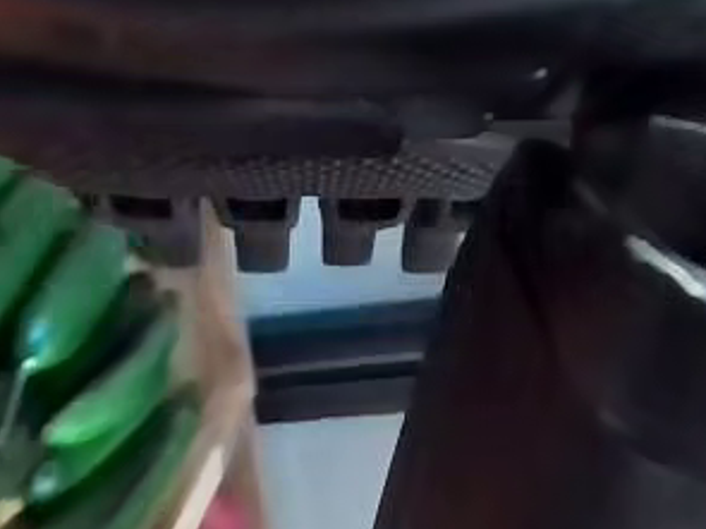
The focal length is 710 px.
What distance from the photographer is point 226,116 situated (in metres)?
0.057

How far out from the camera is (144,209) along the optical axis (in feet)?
0.301

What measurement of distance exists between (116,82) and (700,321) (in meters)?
0.044

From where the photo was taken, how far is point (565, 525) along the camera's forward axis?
5.4 cm

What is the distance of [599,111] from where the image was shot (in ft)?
0.190

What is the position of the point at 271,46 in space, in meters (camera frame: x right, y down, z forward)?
(-0.005, -0.014, 0.048)

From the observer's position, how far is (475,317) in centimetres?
6.3

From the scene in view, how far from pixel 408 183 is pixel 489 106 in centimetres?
1.7

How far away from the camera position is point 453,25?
4.7cm

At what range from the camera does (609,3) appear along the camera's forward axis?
45 millimetres

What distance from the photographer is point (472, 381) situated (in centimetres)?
6.2

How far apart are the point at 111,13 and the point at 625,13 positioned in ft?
0.104

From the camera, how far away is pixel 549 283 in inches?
2.23

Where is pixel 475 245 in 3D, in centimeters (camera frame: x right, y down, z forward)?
(1.1, -0.2, 6.6)

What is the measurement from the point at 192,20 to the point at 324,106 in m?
0.014

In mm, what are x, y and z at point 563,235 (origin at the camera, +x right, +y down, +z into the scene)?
(16, -2, 56)
